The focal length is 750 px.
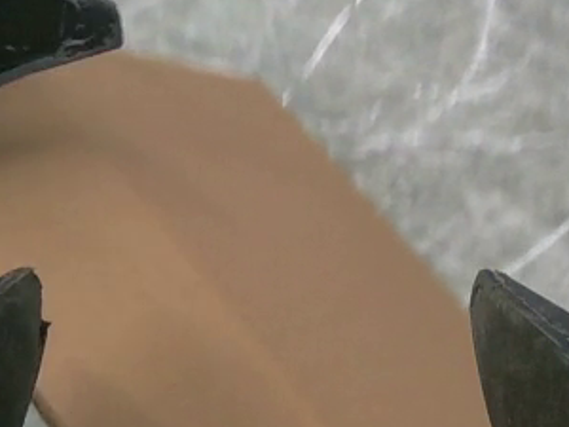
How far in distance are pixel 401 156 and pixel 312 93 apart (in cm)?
7.1

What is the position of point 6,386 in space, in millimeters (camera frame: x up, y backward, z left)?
(-30, -129, 48)

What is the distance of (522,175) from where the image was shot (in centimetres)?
45.6

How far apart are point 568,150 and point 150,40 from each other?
0.278 m

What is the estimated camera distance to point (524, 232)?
1.448ft

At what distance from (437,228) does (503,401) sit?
0.317m

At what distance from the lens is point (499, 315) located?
13.2 cm

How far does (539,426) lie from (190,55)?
1.362 ft

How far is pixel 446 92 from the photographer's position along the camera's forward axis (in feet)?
1.573

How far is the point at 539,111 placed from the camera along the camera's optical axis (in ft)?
1.555

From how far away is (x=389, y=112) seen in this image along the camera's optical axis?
1.553 feet

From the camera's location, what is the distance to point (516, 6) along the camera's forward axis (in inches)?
19.95

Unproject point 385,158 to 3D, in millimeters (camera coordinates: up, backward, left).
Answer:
(34, -461, -63)

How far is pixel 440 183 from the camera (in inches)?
17.88

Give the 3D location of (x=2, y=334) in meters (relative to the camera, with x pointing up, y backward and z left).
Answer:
(-0.021, -0.128, 0.048)

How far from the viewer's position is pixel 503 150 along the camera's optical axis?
463 millimetres

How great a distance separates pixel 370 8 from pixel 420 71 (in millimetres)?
59
